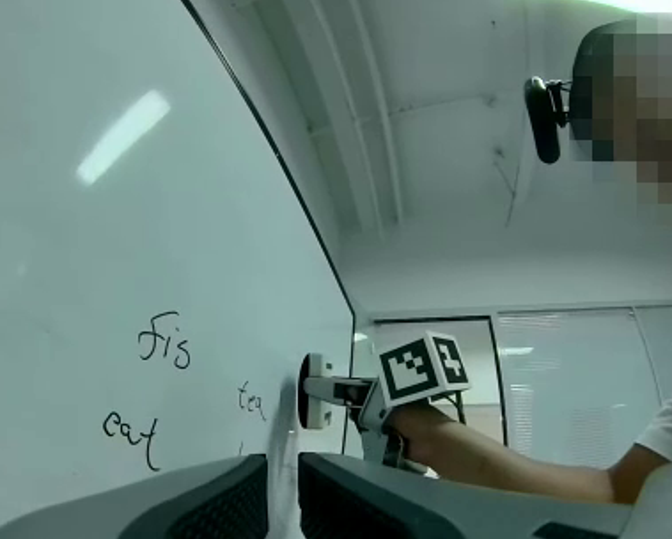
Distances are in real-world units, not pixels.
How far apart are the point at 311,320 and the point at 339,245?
238.4cm

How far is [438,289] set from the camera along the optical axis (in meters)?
2.33

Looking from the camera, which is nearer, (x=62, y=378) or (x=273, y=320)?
(x=62, y=378)

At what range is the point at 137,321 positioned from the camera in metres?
0.16

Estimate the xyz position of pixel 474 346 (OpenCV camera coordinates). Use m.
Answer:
(1.064, 0.540, 1.925)

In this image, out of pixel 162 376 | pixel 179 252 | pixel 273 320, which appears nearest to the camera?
pixel 162 376

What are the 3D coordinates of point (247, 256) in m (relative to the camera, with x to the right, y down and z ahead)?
(-0.111, -0.019, 0.330)

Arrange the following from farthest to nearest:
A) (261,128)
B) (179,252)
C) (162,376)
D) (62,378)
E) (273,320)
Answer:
(261,128)
(273,320)
(179,252)
(162,376)
(62,378)

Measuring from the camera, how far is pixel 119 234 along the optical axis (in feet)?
0.54

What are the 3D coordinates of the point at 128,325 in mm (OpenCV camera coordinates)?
(-151, 36, 156)

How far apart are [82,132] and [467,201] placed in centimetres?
304.2

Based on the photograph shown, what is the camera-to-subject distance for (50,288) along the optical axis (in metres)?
0.11

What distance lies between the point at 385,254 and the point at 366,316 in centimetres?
80.2

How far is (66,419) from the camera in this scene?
93 millimetres

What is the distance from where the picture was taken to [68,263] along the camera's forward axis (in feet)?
0.40

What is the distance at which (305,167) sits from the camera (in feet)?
6.88

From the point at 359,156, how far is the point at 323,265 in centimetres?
183.4

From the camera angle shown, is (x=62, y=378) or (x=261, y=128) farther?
(x=261, y=128)

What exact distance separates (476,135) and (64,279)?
9.145 feet

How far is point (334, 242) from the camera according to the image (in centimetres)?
269.9

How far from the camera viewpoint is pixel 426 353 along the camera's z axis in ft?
0.84

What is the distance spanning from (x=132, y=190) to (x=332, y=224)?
8.377 ft

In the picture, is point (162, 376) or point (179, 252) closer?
point (162, 376)
